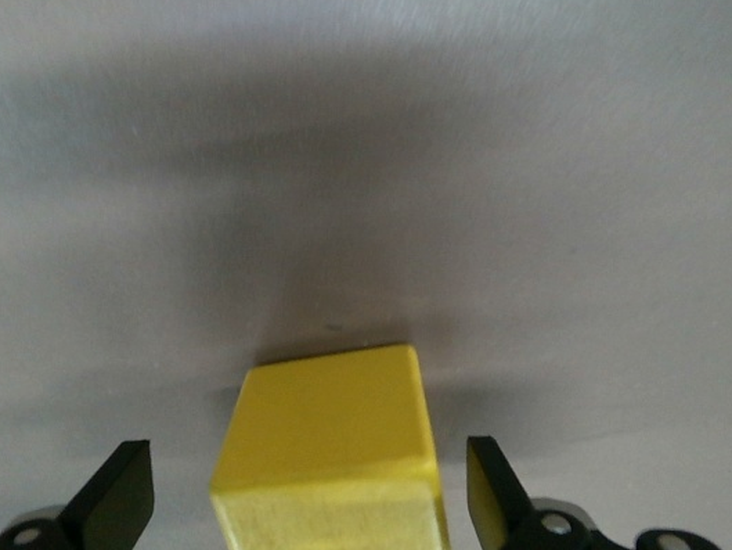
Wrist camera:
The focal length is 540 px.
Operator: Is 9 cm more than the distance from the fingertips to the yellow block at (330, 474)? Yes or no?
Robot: Yes
